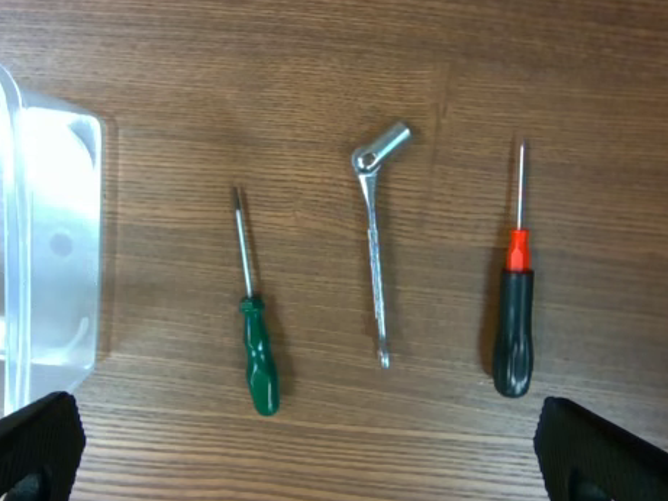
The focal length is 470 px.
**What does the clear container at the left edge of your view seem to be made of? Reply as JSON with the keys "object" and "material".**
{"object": "clear container", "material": "plastic"}

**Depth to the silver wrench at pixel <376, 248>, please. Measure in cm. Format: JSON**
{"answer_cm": 27.8}

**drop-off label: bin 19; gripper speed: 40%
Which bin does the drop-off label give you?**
The drop-off label gives bin 19.

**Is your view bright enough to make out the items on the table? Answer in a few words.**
Yes, it's bright enough.

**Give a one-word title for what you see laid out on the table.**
Tools

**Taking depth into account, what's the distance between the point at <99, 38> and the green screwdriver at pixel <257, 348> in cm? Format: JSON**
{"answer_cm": 19.9}

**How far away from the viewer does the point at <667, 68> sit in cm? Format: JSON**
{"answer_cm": 26.5}

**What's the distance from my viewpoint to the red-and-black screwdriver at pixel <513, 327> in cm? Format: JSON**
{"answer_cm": 27.3}

